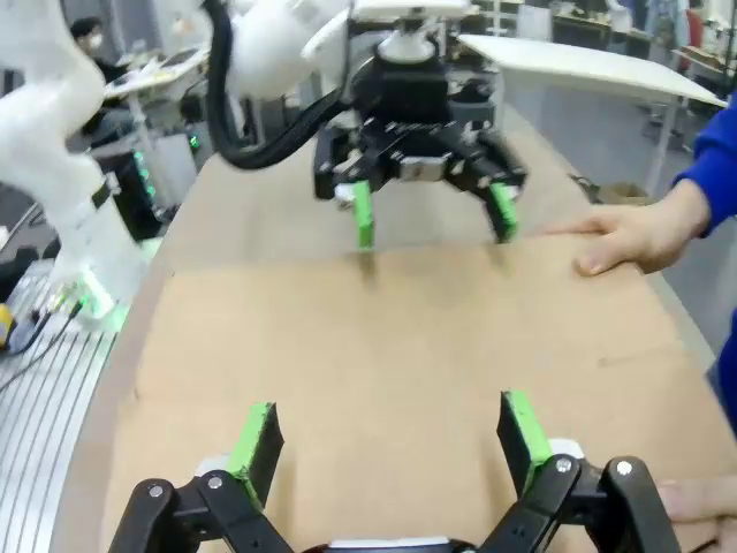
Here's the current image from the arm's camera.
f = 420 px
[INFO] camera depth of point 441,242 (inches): 18
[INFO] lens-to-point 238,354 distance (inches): 9
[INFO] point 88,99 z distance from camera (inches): 18
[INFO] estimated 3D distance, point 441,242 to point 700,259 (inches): 79
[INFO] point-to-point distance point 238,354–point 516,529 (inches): 8
